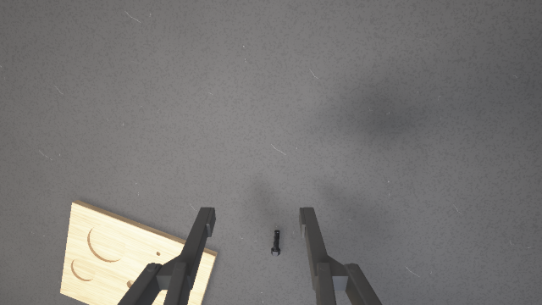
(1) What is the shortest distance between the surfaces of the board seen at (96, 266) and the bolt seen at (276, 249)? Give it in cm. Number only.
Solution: 6.4
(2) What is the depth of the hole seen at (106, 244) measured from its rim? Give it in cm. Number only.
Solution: 0.4
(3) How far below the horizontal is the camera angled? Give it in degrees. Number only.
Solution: 75
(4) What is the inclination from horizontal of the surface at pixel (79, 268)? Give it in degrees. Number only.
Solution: 1
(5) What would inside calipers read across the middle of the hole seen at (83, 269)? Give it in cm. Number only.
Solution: 3.4
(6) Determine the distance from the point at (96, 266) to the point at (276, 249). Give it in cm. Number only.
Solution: 22.9
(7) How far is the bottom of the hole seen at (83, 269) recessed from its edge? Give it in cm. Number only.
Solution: 0.3
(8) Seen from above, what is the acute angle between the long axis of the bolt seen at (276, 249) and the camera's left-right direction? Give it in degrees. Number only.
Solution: 86
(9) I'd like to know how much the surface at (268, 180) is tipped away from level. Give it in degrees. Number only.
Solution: 0
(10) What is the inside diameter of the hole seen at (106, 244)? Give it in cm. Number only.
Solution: 5.0
